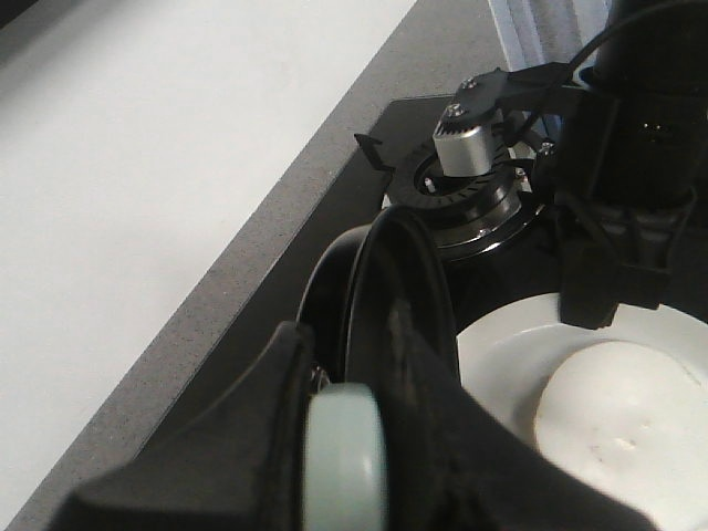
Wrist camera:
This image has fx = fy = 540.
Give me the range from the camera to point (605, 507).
6.2 centimeters.
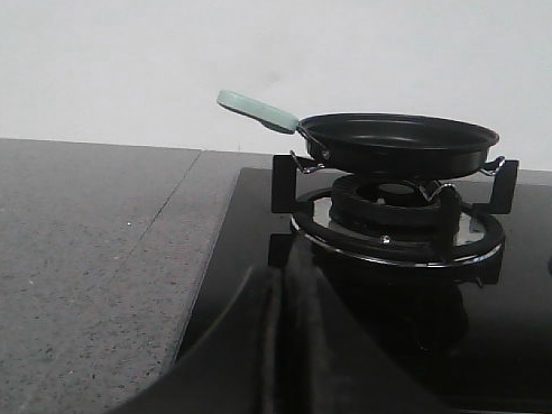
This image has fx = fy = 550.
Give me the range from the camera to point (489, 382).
27.7 centimeters.
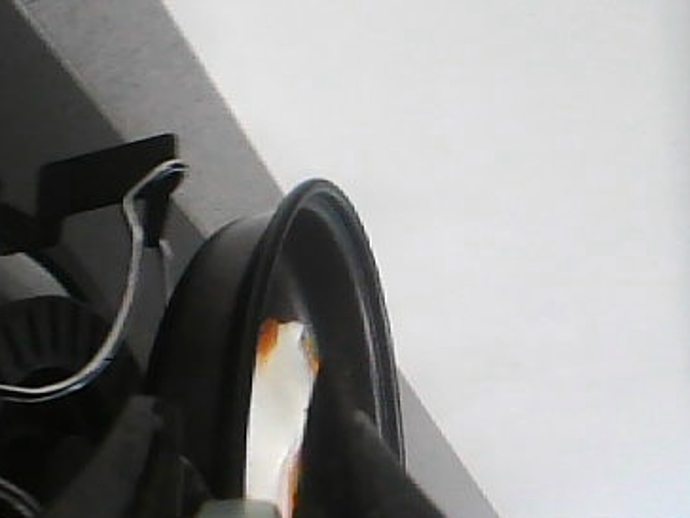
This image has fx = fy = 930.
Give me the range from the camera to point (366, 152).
56.5 centimeters.
